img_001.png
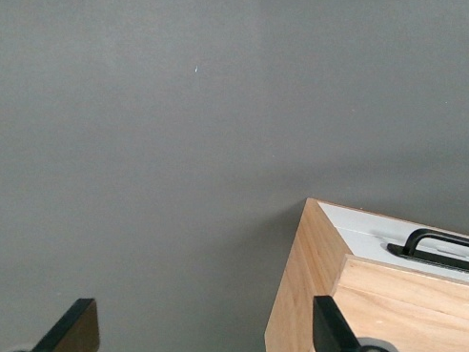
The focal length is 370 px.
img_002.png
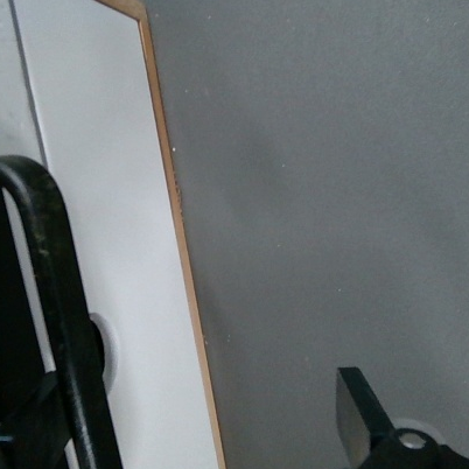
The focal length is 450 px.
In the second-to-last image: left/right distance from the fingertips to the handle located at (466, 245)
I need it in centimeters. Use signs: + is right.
28.2

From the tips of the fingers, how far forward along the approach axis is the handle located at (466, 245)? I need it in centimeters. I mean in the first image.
25.5

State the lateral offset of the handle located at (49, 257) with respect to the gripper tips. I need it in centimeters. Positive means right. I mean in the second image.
-4.1

